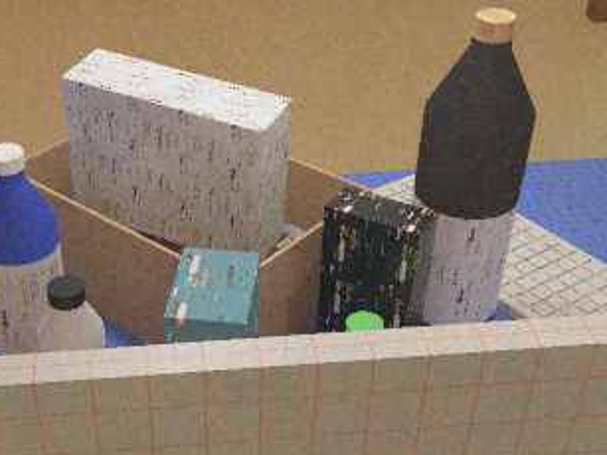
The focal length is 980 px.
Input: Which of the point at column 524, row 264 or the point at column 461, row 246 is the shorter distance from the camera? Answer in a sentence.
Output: Of the point at column 524, row 264 and the point at column 461, row 246, the camera is closer to the point at column 461, row 246.
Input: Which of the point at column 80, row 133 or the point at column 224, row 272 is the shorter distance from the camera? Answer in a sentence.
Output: Of the point at column 80, row 133 and the point at column 224, row 272, the camera is closer to the point at column 224, row 272.
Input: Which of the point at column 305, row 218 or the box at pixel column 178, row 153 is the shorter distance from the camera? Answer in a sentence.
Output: Of the point at column 305, row 218 and the box at pixel column 178, row 153, the camera is closer to the box at pixel column 178, row 153.
